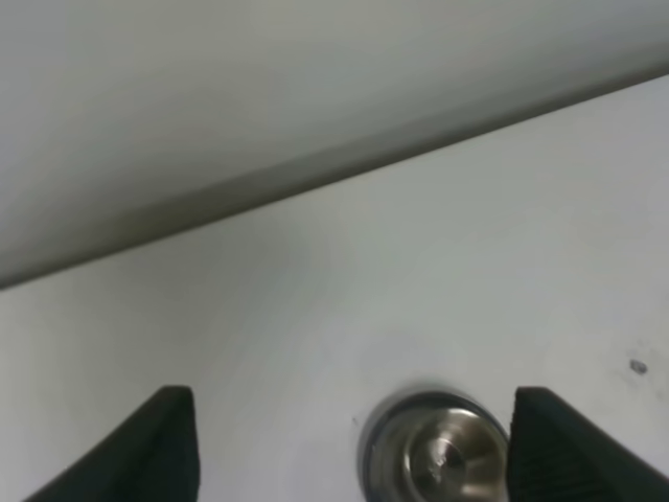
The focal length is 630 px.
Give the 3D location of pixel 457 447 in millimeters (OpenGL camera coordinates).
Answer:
(67, -109, -362)

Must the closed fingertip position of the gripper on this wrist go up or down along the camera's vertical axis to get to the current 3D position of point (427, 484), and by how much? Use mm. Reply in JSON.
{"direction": "down", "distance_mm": 96}

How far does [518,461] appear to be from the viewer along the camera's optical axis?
0.373ft

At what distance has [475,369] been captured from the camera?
1.339 ft

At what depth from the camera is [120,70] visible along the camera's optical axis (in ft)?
1.05

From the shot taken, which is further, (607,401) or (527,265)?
(527,265)

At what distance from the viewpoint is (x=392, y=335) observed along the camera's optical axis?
41.0 cm

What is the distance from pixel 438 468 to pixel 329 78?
0.24 metres

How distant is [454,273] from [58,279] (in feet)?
0.84

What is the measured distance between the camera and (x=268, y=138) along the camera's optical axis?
0.44m

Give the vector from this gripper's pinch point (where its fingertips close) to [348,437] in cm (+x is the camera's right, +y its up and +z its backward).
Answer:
(0.2, -8.0, -26.0)

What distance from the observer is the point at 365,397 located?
0.39 m

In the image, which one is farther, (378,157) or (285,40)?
(378,157)

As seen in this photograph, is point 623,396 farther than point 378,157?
No

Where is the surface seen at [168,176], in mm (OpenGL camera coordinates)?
(-116, 54, -432)

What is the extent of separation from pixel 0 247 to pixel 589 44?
1.555 feet

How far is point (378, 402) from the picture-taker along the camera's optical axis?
394 millimetres

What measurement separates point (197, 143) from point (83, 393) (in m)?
0.17

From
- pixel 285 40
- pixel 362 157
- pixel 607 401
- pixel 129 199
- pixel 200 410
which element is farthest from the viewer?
pixel 362 157

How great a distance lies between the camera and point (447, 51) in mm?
441

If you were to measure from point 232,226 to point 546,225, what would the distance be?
0.22 meters

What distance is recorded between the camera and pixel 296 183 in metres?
0.53

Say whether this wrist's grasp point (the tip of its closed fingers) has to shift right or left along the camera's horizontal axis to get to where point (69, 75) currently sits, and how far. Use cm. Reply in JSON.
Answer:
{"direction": "left", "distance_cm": 13.4}

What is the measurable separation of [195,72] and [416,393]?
0.22 m

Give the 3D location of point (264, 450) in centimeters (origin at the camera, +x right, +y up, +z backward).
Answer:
(-4.4, -11.5, -37.7)

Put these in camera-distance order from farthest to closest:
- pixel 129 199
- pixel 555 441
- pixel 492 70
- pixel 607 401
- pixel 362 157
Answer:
pixel 362 157 → pixel 492 70 → pixel 129 199 → pixel 607 401 → pixel 555 441

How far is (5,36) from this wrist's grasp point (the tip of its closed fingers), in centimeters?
24.1
